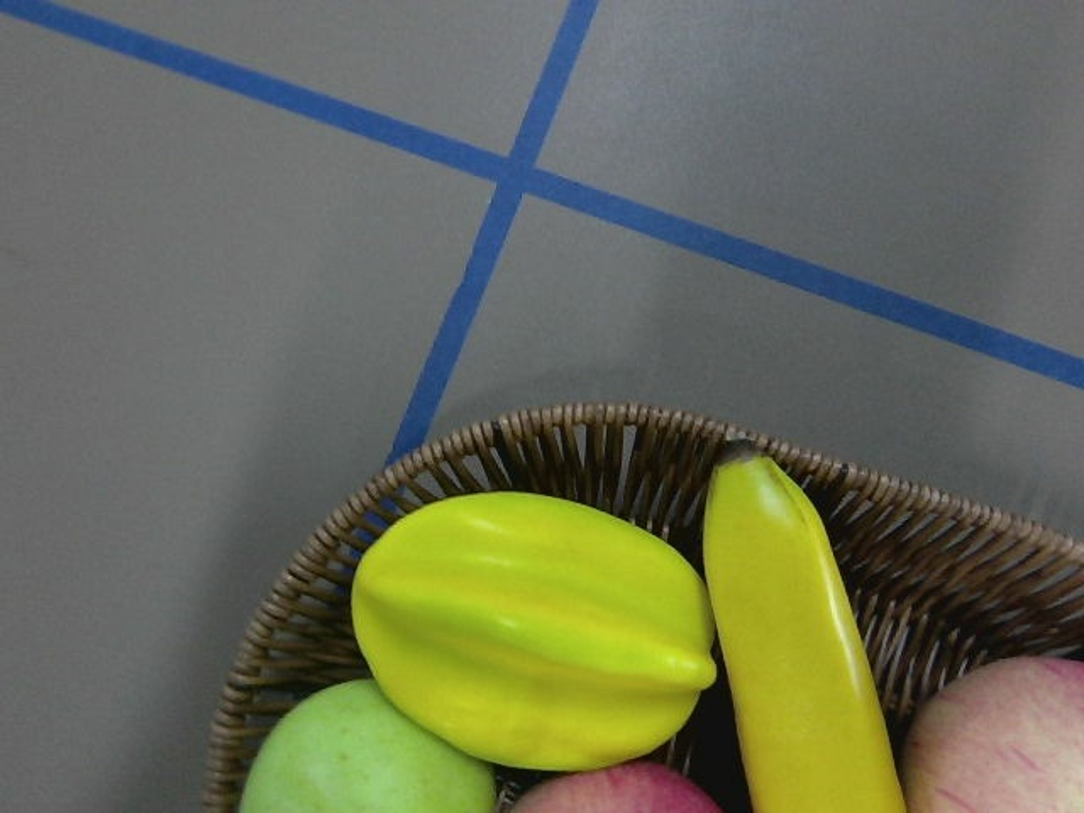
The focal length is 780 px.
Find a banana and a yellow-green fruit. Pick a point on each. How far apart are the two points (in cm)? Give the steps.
Banana: pixel (815, 744), depth ≈ 20.5 cm
Yellow-green fruit: pixel (536, 627), depth ≈ 20.0 cm
Offset in the image plane ≈ 8.0 cm
Depth offset = 20.5 − 20.0 = 0.5 cm
Straight-line distance = √(offset in the image plane² + depth offset²) = √(8.0² + 0.5²) = 8.0 cm
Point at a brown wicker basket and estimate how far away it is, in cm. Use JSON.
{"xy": [957, 583], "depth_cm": 24.9}
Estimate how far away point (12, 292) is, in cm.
28.6
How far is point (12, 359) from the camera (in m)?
0.28
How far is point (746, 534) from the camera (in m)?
0.21
